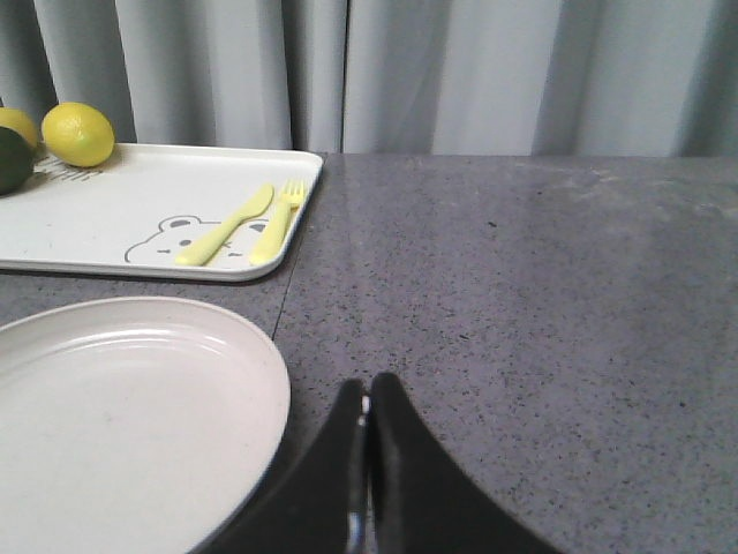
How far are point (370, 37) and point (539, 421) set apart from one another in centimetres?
46.8

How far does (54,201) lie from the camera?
0.541m

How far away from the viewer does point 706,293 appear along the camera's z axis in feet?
1.380

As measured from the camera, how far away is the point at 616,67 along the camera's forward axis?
65.6 centimetres

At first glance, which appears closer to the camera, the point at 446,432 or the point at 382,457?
the point at 382,457

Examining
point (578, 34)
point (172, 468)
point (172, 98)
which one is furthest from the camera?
point (172, 98)

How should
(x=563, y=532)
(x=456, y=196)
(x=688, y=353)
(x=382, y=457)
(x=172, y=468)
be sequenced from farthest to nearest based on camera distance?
1. (x=456, y=196)
2. (x=688, y=353)
3. (x=172, y=468)
4. (x=563, y=532)
5. (x=382, y=457)

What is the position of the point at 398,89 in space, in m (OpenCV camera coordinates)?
(0.039, -0.205, 0.670)

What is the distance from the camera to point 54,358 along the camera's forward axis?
33.6 centimetres

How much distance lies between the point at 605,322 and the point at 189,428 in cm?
27.3

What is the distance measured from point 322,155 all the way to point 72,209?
280 mm

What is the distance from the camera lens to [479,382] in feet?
1.089

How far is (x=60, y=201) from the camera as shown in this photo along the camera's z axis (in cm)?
54.1

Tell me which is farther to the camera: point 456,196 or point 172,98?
point 172,98

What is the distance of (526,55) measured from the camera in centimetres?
63.6

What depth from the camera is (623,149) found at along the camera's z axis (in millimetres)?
697

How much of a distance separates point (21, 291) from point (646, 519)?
0.417 meters

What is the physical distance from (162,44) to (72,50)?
108mm

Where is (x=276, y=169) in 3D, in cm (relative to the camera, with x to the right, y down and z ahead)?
(-9.8, -10.4, 62.3)

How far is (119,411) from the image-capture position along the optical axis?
308mm

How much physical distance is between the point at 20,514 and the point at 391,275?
0.273 m

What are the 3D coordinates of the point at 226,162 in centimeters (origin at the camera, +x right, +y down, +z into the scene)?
(-15.6, -11.4, 63.9)
